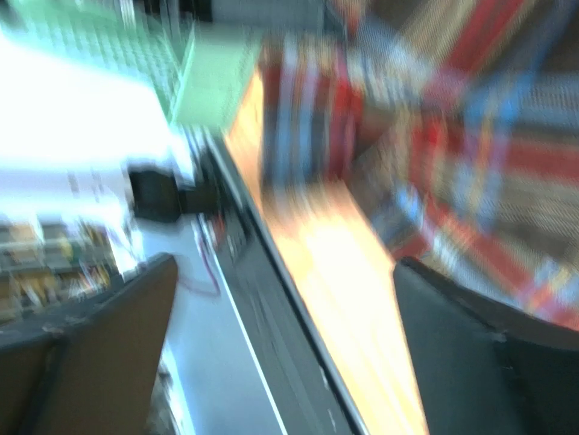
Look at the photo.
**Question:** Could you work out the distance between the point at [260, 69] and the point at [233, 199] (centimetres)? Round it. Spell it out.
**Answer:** nineteen centimetres

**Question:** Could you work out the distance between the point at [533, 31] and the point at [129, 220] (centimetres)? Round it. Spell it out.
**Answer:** forty-five centimetres

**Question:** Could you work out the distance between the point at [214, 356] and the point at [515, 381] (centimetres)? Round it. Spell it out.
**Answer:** sixty-five centimetres

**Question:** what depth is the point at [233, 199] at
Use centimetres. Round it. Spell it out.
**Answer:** fifty-seven centimetres

